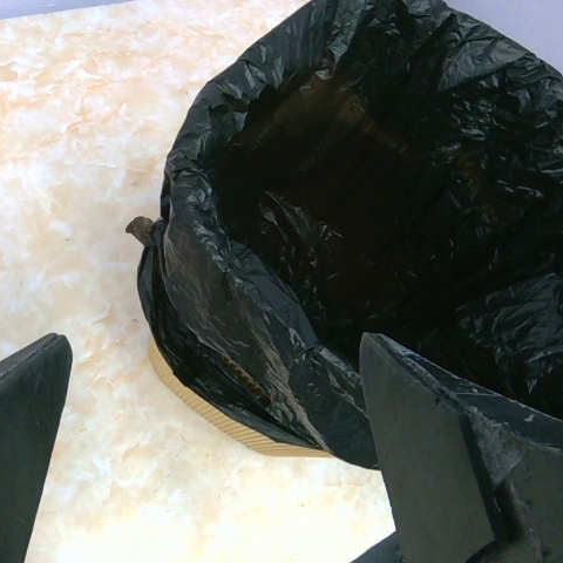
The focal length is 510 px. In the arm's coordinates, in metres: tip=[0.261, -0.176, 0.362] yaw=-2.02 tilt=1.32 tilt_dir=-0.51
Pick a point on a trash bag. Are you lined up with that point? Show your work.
Trash bag: pixel (414, 198)
Going straight down, the gripper lands at: (123, 466)
Gap right in the image ≈ 0.204 m
Gap up in the image ≈ 0.192 m
Image right, in the arm's axes = (cos(yaw), sin(yaw)) = (cos(-2.02), sin(-2.02)) = (-0.434, -0.901)
Image up, in the arm's axes = (-sin(yaw), cos(yaw)) = (0.901, -0.434)
Move = gap right * image right + gap up * image up = 0.204 * (-0.434, -0.901) + 0.192 * (0.901, -0.434) = (0.084, -0.267) m
New position = tip + move = (0.261, -0.176) + (0.084, -0.267) = (0.345, -0.443) m
Length of the move = sqrt(0.084^2 + (-0.267)^2) = 0.280 m
Lined up (within 0.02 m)? 0.280 >= 0.02, so no
